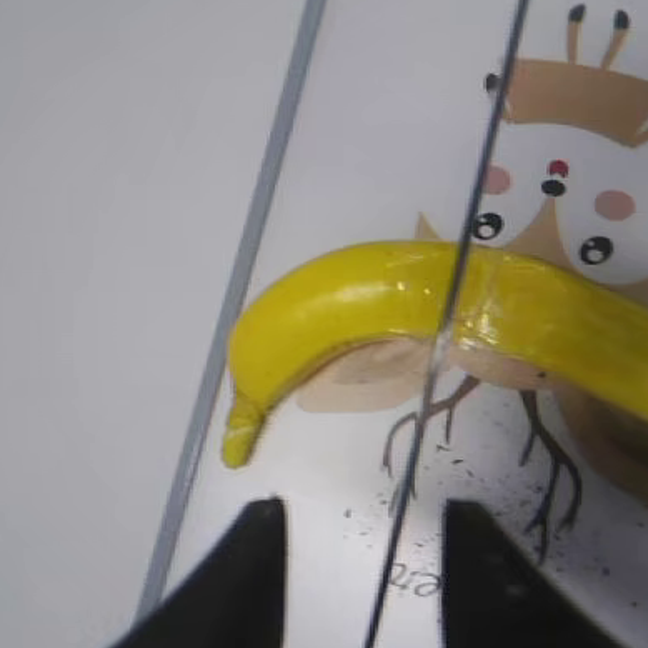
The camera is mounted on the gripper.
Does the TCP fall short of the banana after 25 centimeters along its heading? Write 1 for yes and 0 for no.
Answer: 0
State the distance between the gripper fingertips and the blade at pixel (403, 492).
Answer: 17.2 centimeters.
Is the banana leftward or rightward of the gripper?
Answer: Right.
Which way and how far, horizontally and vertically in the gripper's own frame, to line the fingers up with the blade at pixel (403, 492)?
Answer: Right 1.7 centimeters, down 7.8 centimeters.
